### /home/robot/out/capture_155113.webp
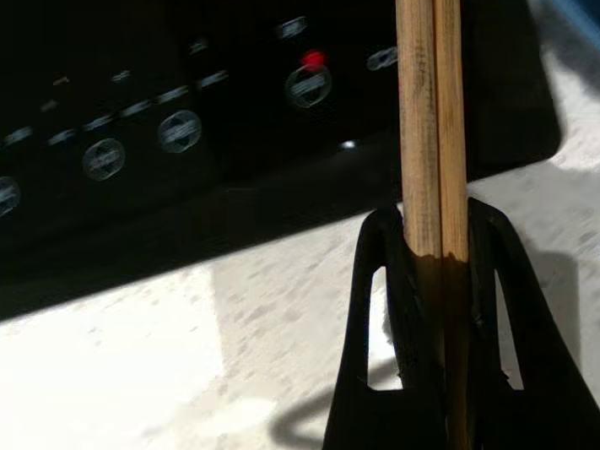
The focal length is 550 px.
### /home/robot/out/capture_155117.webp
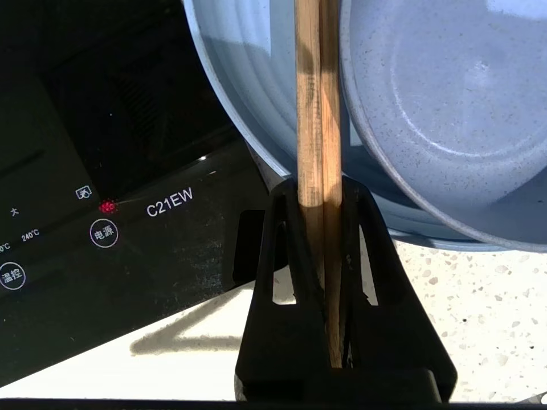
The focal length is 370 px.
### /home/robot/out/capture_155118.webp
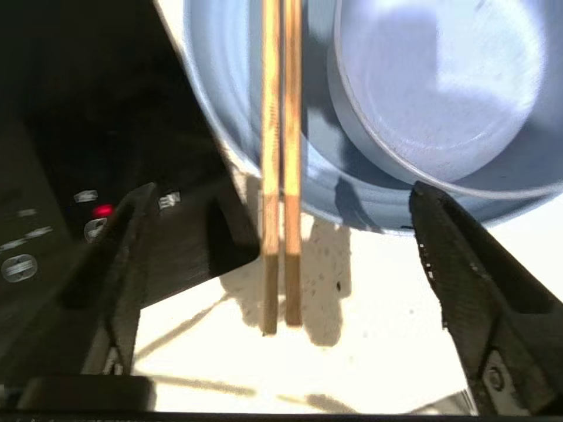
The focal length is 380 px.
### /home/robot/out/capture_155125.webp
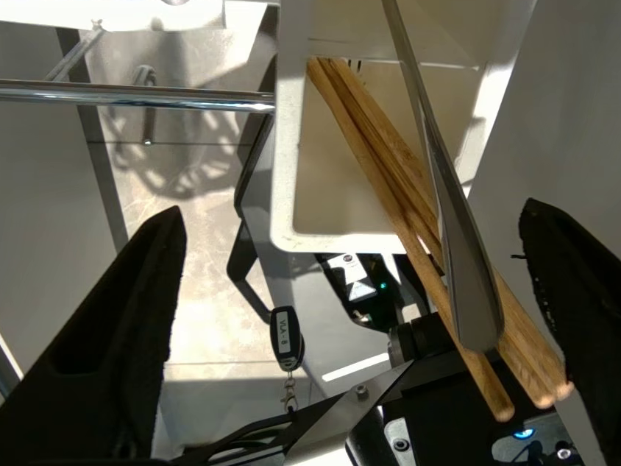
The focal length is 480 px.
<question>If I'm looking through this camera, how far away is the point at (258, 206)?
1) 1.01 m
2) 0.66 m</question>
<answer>2)</answer>
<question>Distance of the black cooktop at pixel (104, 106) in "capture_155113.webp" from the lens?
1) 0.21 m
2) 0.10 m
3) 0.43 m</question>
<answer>1)</answer>
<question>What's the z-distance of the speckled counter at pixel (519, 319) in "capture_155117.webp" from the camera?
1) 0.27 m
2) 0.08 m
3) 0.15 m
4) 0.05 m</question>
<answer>3)</answer>
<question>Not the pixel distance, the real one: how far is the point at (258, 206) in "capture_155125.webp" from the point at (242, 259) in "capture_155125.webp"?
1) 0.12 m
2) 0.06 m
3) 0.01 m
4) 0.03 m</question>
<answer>1)</answer>
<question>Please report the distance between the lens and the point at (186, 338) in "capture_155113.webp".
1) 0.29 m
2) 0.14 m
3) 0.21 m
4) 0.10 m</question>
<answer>3)</answer>
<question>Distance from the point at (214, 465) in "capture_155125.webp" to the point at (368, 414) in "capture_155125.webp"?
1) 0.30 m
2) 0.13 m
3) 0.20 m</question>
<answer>2)</answer>
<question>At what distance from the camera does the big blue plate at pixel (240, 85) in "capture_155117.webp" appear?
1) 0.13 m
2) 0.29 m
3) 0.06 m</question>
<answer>1)</answer>
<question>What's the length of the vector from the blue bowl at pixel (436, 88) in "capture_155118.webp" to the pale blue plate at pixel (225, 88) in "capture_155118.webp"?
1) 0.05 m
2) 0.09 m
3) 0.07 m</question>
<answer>2)</answer>
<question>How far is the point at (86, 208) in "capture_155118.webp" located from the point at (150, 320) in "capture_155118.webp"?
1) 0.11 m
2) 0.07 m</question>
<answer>2)</answer>
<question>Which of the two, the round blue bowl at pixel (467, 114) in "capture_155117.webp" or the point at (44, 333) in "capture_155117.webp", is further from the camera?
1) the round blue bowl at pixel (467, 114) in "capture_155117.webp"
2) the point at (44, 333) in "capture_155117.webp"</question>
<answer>2)</answer>
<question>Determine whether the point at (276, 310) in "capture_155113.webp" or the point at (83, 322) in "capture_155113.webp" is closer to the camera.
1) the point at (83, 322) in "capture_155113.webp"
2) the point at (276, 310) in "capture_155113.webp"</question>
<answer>2)</answer>
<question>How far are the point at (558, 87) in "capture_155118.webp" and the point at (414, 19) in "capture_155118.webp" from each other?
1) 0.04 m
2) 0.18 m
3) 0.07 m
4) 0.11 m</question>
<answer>3)</answer>
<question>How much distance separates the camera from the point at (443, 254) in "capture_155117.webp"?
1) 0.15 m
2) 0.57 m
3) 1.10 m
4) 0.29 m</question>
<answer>1)</answer>
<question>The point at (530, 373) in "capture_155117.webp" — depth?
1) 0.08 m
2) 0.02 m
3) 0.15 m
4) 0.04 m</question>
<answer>3)</answer>
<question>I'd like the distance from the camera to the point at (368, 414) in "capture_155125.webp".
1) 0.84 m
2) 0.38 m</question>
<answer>2)</answer>
